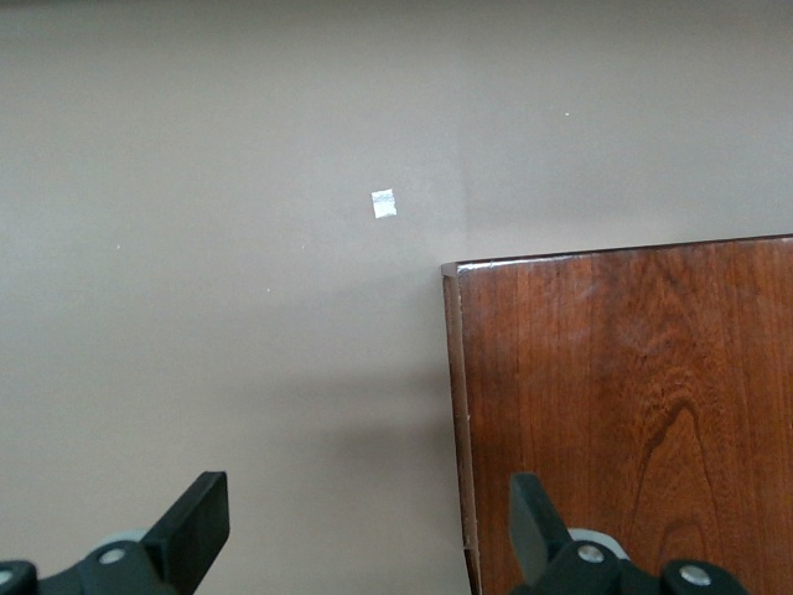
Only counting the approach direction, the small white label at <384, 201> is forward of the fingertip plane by 40.0 centimetres.
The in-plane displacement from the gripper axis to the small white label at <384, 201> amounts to 0.8 centimetres left and 14.4 centimetres up.
